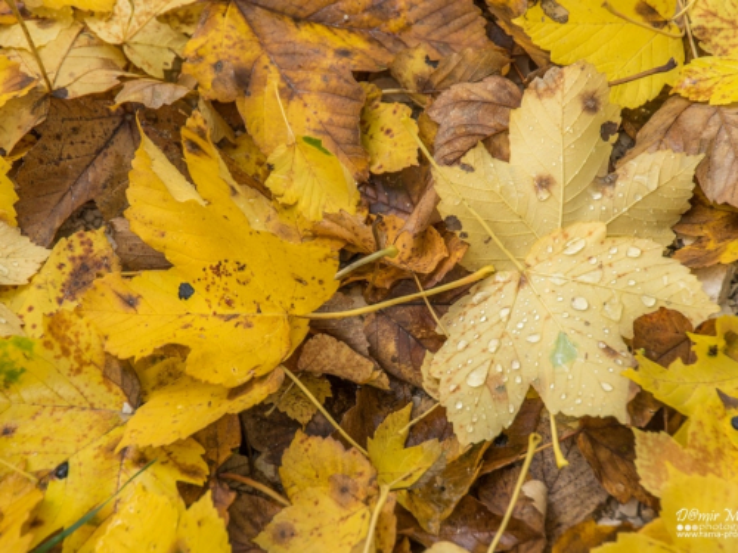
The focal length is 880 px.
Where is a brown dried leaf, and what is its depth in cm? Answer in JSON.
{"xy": [471, 115], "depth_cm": 39.8}
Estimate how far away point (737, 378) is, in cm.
34.5
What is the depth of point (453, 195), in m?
0.368
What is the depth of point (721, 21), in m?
0.390
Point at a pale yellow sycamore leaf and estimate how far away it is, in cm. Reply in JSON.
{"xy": [557, 329], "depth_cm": 34.6}
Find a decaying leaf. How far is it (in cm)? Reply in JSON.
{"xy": [207, 273], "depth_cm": 35.9}
